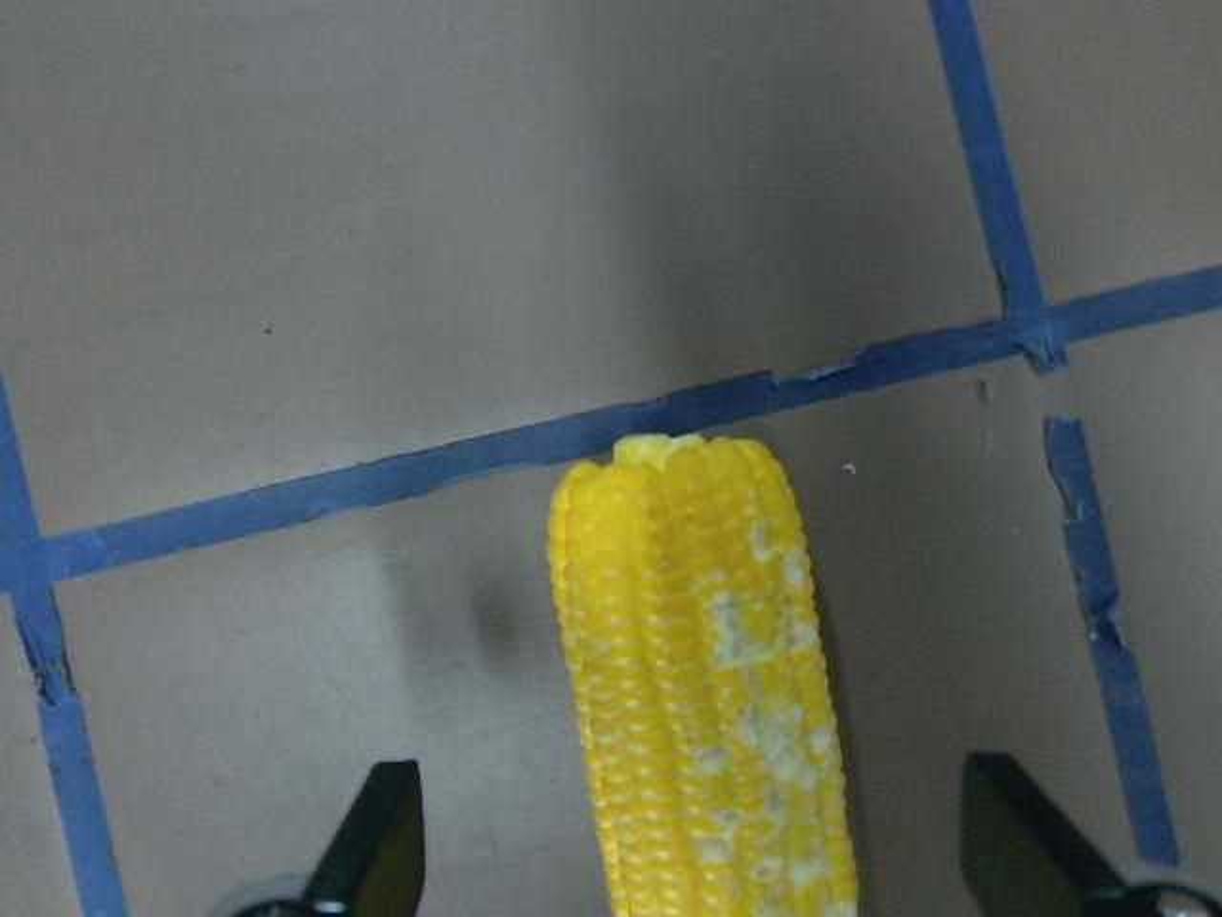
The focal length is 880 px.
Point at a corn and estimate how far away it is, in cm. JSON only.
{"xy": [676, 543], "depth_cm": 16.3}
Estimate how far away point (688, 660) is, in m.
0.16
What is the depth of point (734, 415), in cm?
20.4
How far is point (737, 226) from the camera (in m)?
0.20
